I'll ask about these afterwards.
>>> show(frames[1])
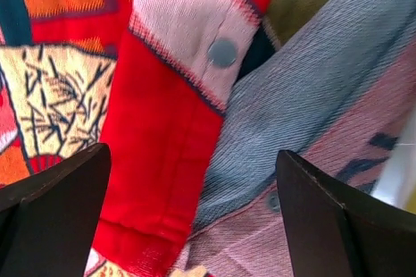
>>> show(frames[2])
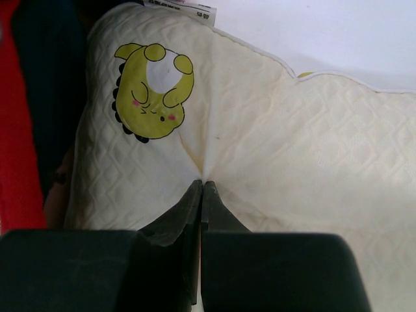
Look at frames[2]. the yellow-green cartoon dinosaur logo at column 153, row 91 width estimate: 0.045 m
